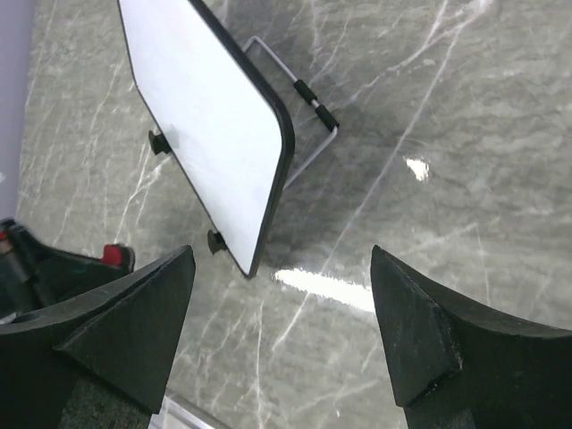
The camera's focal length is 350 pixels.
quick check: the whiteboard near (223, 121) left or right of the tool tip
Left.
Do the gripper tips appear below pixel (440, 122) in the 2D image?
Yes.
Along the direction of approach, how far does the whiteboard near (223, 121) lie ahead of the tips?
About 11.2 cm.
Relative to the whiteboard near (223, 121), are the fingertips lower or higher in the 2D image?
Lower.
